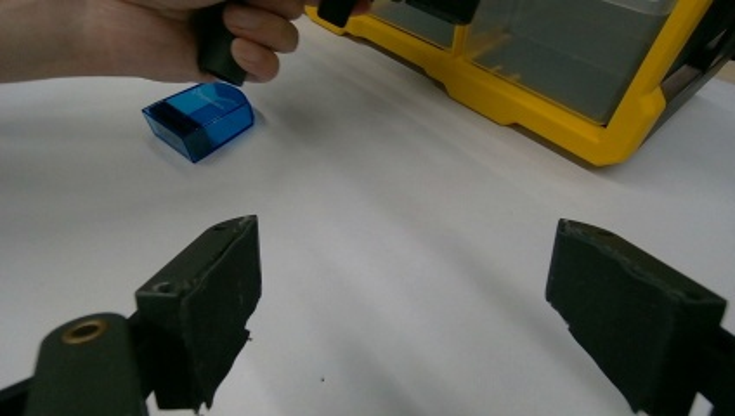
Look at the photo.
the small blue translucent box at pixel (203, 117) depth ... 25.2 centimetres
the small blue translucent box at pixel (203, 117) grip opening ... 6.3 centimetres
